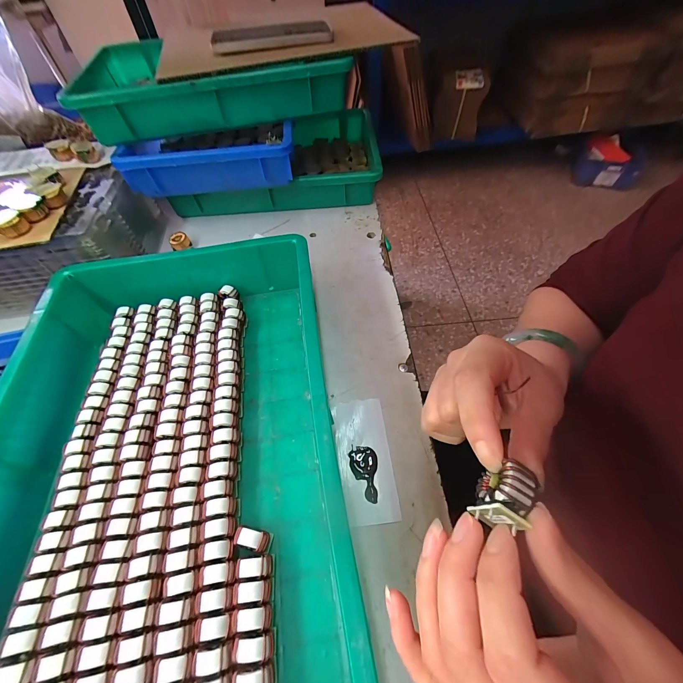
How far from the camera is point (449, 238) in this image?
5.360ft

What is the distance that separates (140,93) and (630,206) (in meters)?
2.31

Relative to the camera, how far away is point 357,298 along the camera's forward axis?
0.41m

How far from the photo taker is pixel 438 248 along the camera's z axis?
1583mm

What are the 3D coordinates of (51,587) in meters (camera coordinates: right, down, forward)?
(-0.216, 0.183, 0.228)

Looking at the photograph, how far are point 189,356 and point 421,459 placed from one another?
0.884 ft

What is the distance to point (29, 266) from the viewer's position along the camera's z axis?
38.2 centimetres

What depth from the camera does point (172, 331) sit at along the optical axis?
1.188 ft

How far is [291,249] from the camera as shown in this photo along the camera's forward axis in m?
0.38

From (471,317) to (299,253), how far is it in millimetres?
1130

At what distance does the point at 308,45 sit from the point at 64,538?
2.034 ft

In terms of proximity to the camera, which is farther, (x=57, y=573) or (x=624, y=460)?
(x=57, y=573)

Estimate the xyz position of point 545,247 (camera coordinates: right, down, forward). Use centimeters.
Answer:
(103.9, -48.0, 156.3)

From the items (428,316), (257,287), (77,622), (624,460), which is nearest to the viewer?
(624,460)

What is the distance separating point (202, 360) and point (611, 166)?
2556mm

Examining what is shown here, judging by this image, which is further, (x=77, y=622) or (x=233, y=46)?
(x=233, y=46)

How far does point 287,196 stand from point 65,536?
1.603 feet

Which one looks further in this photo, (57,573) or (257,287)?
(257,287)

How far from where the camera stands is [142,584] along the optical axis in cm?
22.6

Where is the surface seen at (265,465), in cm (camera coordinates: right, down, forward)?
(-7.3, 11.9, 29.3)

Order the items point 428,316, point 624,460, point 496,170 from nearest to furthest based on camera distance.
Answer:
1. point 624,460
2. point 428,316
3. point 496,170

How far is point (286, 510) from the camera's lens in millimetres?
272

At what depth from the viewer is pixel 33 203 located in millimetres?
349
